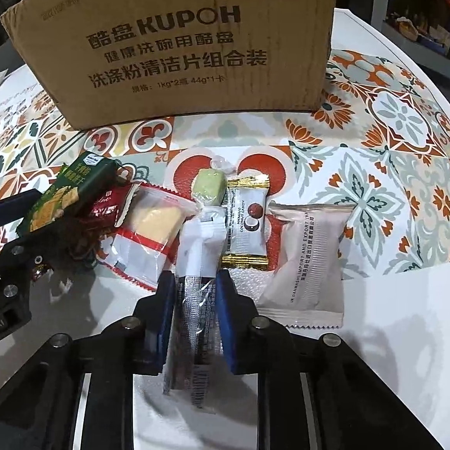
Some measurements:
Explaining to a person looking back at the camera: is the green sweet on their left or right relative to the red packet seen at (109, 206)? Format: JSON -> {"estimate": "left"}
Reading across the image the way English is read, which one comes earlier, the coconut candy seen at (247, 225) or the red packet seen at (109, 206)? Format: JSON -> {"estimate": "the red packet"}
Would someone who claims the pale pink pouch lies right of the image centre be mistaken? Format: JSON -> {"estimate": "no"}
Putting the green sweet and the pale pink pouch in a lunchbox without changing their sideways order in the image, on which side does the pale pink pouch end up: right or left? Format: JSON -> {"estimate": "right"}
